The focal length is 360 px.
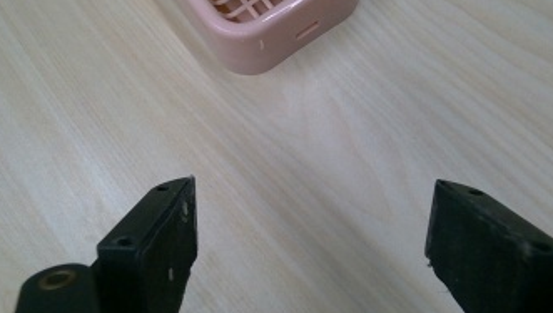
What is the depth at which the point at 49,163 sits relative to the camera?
191mm

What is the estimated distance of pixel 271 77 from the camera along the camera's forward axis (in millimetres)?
194

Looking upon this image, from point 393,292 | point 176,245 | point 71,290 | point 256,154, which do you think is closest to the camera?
point 71,290

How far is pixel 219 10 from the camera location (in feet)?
0.614

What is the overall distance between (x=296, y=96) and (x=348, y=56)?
0.115ft

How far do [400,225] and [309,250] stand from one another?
0.044 meters

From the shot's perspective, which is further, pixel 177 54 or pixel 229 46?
pixel 177 54

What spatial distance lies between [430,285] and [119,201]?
155 mm

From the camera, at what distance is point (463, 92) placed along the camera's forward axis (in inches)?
7.22

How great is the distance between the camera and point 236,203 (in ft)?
0.584

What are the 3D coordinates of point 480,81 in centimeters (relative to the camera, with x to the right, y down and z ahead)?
(10.3, -3.8, 18.4)

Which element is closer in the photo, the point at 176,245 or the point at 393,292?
the point at 176,245

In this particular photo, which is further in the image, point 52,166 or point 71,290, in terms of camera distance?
point 52,166

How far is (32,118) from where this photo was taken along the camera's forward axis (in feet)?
0.654

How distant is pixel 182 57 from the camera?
201 millimetres

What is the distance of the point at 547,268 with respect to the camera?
0.210ft

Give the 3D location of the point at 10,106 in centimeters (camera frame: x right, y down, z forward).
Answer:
(-14.8, -2.8, 20.2)

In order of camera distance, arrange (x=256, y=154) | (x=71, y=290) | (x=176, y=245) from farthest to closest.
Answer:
(x=256, y=154)
(x=176, y=245)
(x=71, y=290)

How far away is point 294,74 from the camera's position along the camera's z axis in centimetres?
19.3

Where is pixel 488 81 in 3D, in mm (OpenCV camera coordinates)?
(107, -38, 184)

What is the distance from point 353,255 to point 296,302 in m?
0.034

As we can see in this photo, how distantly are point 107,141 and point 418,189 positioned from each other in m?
0.160

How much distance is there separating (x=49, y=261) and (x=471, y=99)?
22.6 centimetres
